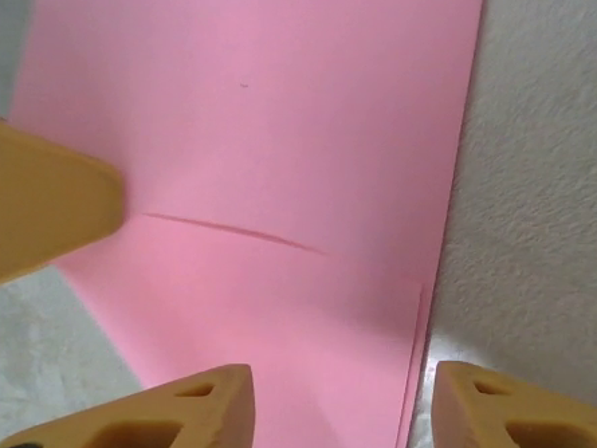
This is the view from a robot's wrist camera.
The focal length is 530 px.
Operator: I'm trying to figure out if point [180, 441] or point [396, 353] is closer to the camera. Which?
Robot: point [180, 441]
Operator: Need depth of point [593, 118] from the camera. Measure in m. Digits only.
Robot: 0.081
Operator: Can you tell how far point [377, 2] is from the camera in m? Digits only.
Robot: 0.100
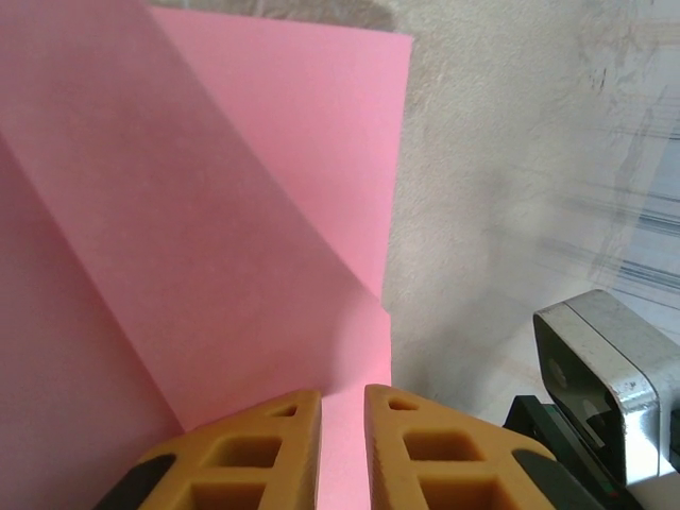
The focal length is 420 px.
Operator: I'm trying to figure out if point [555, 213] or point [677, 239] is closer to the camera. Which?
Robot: point [555, 213]
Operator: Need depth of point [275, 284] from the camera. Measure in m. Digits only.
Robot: 0.080
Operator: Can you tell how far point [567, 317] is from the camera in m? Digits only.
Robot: 0.129
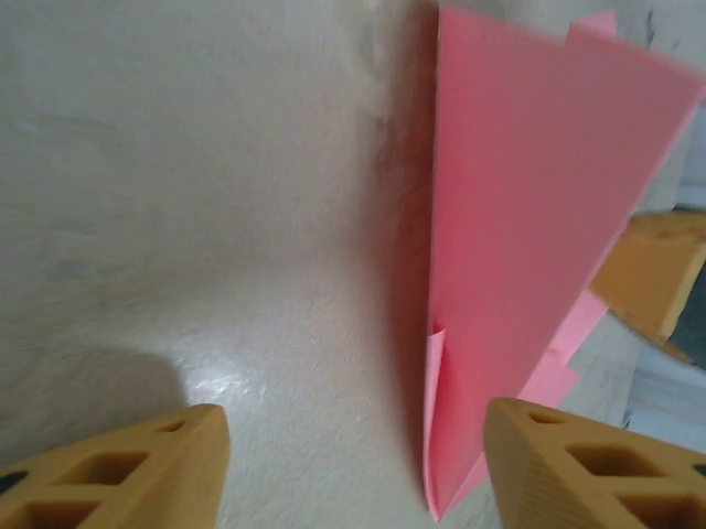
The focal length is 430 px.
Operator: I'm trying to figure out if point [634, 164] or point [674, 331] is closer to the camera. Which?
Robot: point [634, 164]
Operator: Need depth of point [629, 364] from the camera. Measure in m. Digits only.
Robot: 0.563
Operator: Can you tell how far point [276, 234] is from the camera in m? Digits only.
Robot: 0.106
